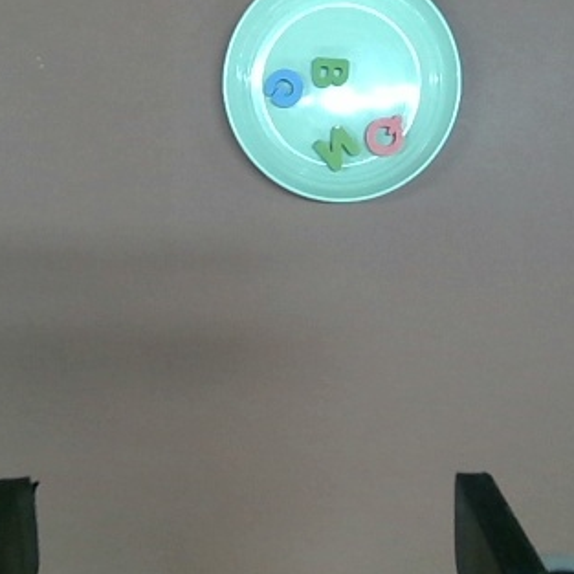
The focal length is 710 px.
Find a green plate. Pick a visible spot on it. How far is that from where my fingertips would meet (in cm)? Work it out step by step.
Where the fingertips would meet: pixel (245, 487), depth ≈ 16.4 cm
Green plate: pixel (288, 143), depth ≈ 61.4 cm
Forward = object depth − fingertip depth = 61.4 − 16.4 = 45.0 cm
Right of the fingertips ≈ 0.8 cm
Down from the fingertips ≈ -13.3 cm
Distance = √(forward² + right² + down²) = √(45.0² + 0.8² + (-13.3)²) = 46.9 cm
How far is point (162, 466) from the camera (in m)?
0.650
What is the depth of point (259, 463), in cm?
64.8
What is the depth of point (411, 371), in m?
0.637
